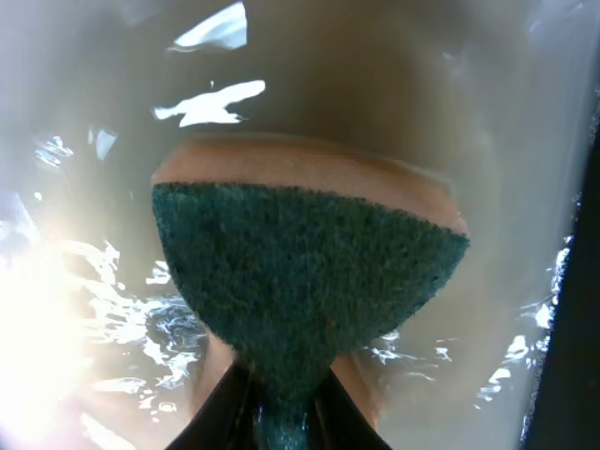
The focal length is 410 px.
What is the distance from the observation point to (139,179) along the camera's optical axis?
88 mm

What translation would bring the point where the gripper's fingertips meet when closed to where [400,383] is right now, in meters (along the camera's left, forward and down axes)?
(-0.034, 0.021, 0.010)

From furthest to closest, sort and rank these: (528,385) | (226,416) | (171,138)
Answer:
(528,385) → (171,138) → (226,416)

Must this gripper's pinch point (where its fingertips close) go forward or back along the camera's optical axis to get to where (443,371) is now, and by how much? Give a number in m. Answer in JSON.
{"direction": "forward", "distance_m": 0.018}

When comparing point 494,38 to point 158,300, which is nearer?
point 494,38

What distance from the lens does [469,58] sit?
77mm

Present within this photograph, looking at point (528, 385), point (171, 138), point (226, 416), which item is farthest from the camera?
point (528, 385)

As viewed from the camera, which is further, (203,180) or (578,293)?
(578,293)

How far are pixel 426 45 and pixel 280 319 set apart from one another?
0.185 feet

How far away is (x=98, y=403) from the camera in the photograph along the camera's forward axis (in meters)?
0.121

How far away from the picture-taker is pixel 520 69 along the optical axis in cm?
7.9

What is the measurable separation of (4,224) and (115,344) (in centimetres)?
4.2

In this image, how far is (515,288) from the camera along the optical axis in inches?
3.92

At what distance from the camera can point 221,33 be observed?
74 millimetres

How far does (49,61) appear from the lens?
77mm

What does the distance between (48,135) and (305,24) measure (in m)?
0.059

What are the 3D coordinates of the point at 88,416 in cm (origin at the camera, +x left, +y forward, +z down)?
(6.7, 12.4, 6.1)

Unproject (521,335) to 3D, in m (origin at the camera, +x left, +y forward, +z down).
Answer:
(-0.056, 0.106, 0.028)

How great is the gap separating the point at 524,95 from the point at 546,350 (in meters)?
0.065

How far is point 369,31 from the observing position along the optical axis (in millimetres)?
73

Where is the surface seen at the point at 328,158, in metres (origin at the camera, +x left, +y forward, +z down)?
(-0.005, 0.078, -0.013)

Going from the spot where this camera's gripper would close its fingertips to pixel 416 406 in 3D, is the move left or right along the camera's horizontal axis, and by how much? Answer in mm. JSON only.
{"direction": "right", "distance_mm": 39}

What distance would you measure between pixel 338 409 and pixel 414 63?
63 mm

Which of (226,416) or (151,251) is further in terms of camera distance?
(151,251)

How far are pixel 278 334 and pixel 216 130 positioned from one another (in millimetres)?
42

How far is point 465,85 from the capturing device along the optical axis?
0.080 meters

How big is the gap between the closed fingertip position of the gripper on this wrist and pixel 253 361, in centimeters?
2.1
